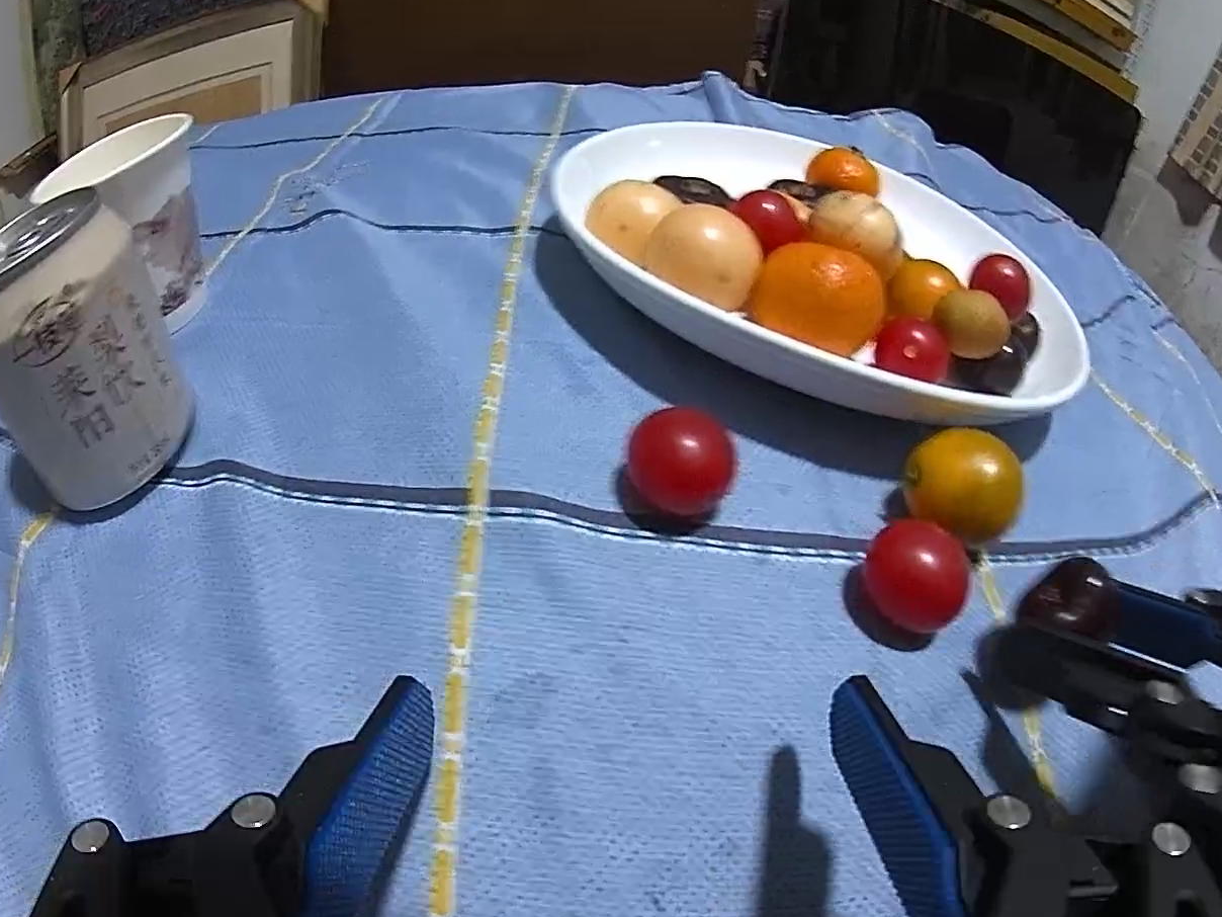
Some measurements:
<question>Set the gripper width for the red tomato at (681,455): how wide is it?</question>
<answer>2.8 centimetres</answer>
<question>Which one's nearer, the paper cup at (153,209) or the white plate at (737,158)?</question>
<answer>the paper cup</answer>
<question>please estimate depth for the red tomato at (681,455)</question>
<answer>15.6 centimetres</answer>
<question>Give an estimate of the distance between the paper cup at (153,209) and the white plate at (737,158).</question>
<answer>30.0 centimetres</answer>
